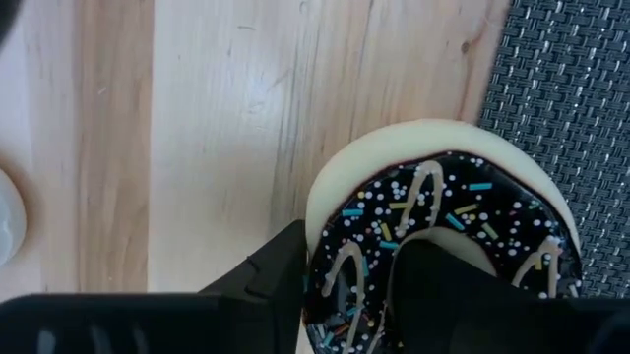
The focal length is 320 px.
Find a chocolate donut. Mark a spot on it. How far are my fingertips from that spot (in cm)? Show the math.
Where the fingertips would meet: pixel (346, 236), depth ≈ 11.0 cm
Chocolate donut: pixel (469, 187), depth ≈ 7.4 cm
Forward = object depth - fingertip depth = 7.4 - 11.0 = -3.6 cm
Right of the fingertips ≈ 2.5 cm
Down from the fingertips ≈ -1.8 cm
Straight-line distance = √(forward² + right² + down²) = √((-3.6)² + 2.5² + (-1.8)²) = 4.7 cm
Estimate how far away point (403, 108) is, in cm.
9.9
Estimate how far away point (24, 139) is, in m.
0.11
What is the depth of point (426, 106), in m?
0.10
